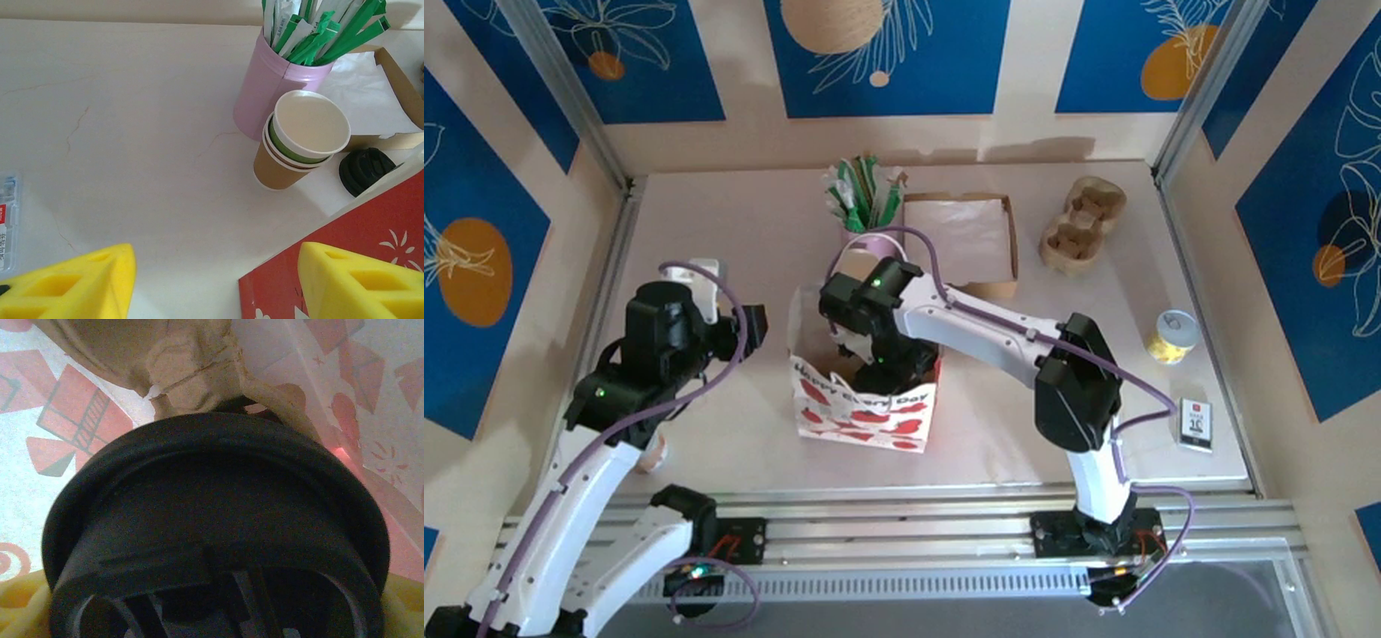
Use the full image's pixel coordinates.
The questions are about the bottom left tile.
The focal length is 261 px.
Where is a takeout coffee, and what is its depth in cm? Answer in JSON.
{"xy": [212, 511], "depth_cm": 5.5}
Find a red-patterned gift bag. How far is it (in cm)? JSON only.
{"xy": [53, 418], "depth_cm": 18.3}
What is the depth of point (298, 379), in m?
0.155
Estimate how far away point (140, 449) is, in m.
0.062
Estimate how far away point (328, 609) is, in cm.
6.4
